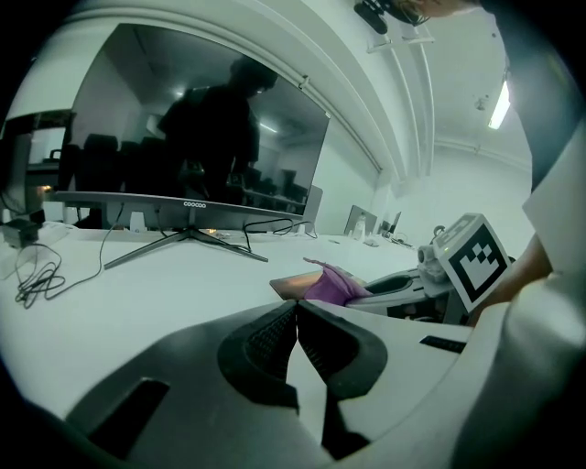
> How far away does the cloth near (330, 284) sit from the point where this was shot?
Close to 18.6 cm.
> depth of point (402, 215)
That's 231.8 cm.
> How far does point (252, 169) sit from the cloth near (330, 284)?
I get 28.2 cm.
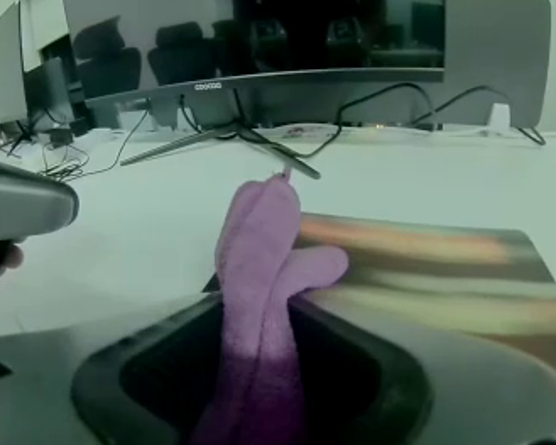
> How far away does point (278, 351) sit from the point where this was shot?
Close to 9.9 cm.
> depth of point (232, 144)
That's 41.9 cm.
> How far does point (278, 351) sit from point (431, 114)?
I get 45.0 cm.
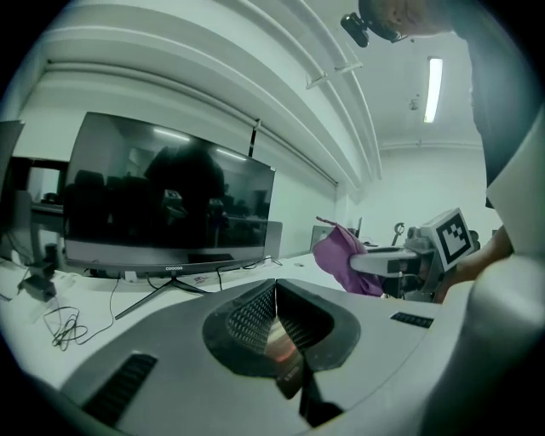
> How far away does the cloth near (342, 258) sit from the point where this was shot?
Close to 18.8 cm.
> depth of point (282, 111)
That's 81.7 cm.
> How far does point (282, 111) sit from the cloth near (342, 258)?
I get 108.2 cm.
